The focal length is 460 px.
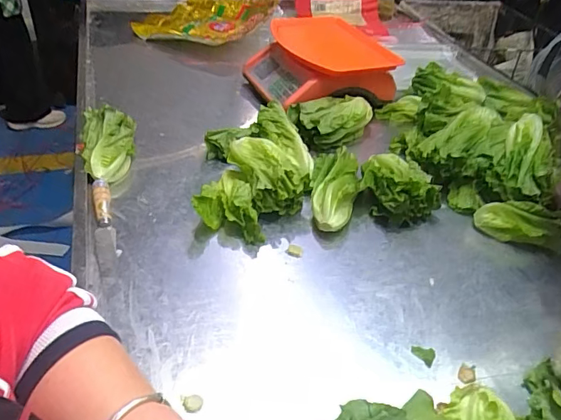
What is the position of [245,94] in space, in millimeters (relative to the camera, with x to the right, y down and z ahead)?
(-83, -273, 1084)

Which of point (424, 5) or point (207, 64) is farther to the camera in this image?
point (424, 5)

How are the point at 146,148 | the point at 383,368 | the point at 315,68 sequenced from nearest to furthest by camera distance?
the point at 383,368 → the point at 146,148 → the point at 315,68

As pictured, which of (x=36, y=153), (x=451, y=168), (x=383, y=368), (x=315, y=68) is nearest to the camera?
(x=383, y=368)

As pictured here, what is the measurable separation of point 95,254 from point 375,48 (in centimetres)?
77.2

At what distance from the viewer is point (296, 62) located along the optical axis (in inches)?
39.70

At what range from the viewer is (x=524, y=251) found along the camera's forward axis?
73.1 cm

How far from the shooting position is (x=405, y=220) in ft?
2.442

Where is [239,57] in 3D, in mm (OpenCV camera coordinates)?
(-108, -398, 1200)

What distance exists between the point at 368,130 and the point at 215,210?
447 mm

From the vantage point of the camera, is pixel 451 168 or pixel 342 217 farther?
pixel 451 168

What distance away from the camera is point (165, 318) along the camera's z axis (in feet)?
1.885

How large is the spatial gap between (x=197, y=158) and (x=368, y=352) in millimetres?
475

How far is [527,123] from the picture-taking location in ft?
2.603

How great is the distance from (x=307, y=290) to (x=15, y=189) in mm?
1905

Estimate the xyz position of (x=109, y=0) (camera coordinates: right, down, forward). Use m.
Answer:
(-0.545, -0.667, 1.473)

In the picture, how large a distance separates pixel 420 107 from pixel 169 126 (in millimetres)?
526

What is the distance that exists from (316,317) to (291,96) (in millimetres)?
545

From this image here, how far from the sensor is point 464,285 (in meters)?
0.669

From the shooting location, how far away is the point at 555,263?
0.710 metres

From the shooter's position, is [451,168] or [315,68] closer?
[451,168]

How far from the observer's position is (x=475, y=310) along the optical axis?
63.4 cm

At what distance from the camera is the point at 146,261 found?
2.116ft
